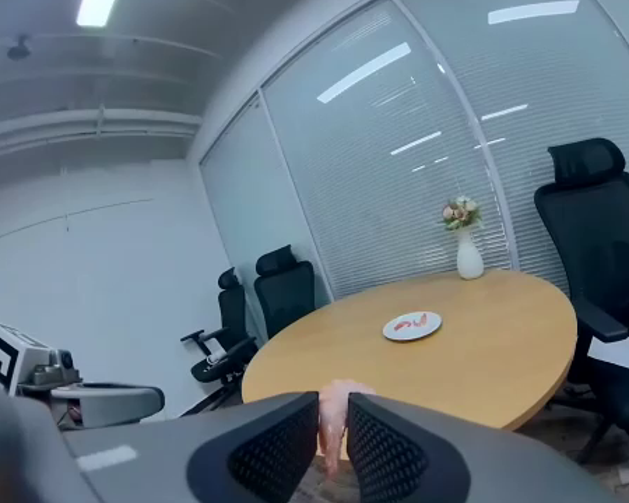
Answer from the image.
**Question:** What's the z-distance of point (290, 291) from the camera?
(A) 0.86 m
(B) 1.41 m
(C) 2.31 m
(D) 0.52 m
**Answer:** B

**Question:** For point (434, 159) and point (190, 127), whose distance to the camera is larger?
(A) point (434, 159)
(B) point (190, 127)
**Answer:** B

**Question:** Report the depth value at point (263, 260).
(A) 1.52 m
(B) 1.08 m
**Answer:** A

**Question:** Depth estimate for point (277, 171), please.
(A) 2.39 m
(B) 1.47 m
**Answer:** B

